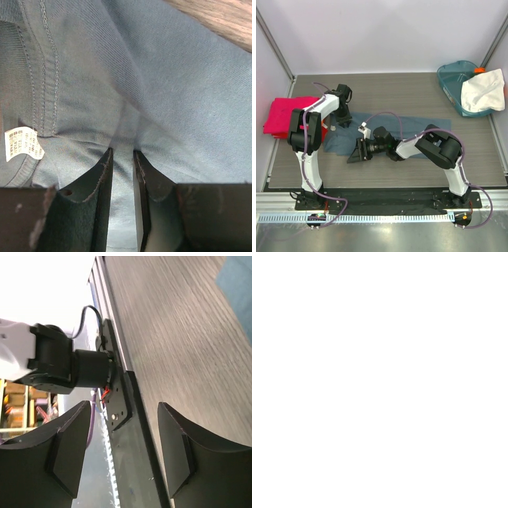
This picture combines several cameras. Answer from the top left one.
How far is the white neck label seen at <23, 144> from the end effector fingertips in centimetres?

Approximately 7.0 cm.

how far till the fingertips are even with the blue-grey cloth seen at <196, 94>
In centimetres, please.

Approximately 1.5 cm.

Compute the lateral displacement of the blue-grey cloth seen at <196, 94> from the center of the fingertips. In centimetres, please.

Right by 4.5 cm.

